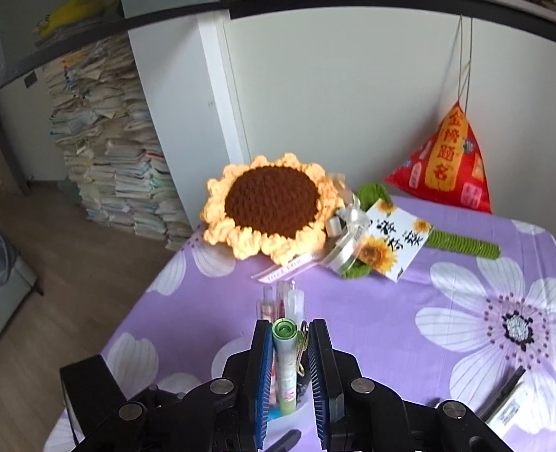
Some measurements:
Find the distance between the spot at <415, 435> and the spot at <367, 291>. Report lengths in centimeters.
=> 28.7cm
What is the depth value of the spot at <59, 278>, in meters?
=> 1.211m
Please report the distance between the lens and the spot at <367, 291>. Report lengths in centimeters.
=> 33.6cm
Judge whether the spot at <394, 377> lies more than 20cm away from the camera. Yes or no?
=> Yes
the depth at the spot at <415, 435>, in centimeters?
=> 5.8cm
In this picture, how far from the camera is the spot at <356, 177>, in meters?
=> 0.698m
